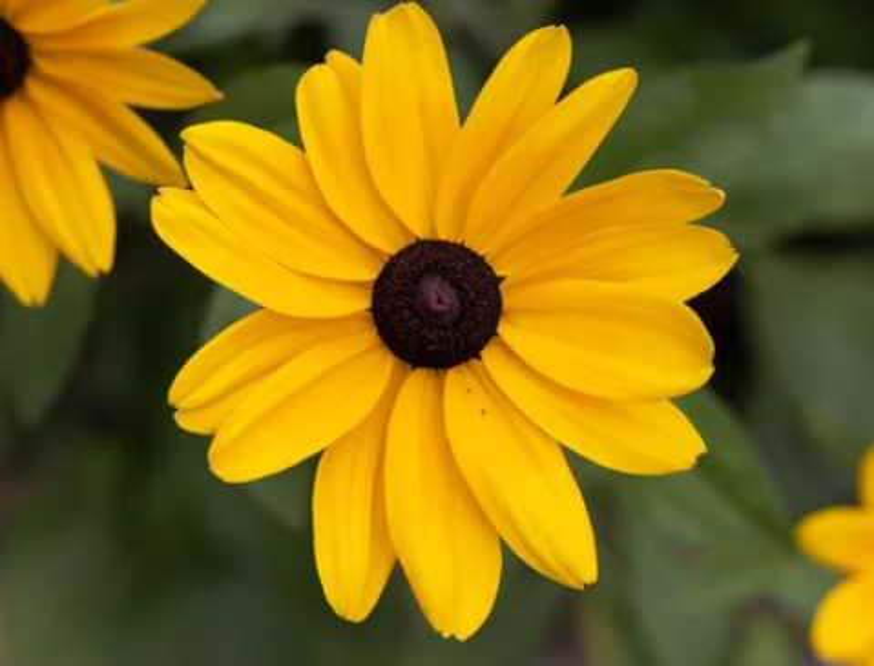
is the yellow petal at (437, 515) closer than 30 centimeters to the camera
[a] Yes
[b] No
a
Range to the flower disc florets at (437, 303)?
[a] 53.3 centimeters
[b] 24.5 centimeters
b
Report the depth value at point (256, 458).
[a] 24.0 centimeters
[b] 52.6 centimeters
a
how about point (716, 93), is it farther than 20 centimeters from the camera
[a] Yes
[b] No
a
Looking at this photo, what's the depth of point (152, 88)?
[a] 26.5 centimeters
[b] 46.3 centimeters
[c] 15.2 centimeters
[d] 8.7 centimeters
a
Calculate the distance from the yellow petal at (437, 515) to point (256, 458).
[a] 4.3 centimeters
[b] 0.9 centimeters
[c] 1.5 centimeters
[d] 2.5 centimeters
d
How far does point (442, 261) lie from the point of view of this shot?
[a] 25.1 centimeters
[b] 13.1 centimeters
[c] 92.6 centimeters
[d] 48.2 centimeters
a
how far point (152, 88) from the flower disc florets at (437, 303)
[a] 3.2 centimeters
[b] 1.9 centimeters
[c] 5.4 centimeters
c
